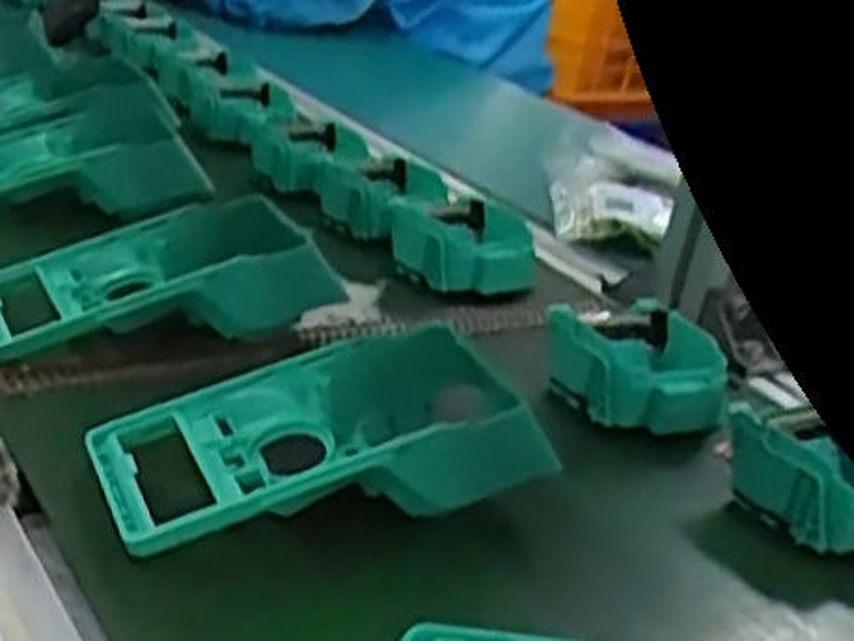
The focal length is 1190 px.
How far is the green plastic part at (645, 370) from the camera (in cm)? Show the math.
Opposite edges: (549, 365), (728, 366)
Real size ≈ 9.2 cm
Size in the image = √((728 − 549)² + (366 − 365)²) = 179 px
Depth = focal length × real size ÷ size in the image = 1190 × 9.2 ÷ 179 = 61.2 cm
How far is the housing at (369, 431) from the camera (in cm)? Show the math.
Opposite edges: (98, 482), (524, 402)
Real size ≈ 18.3 cm
Size in the image = √((524 − 98)² + (482 − 402)²) = 433 px
Depth = focal length × real size ÷ size in the image = 1190 × 18.3 ÷ 433 = 50.3 cm
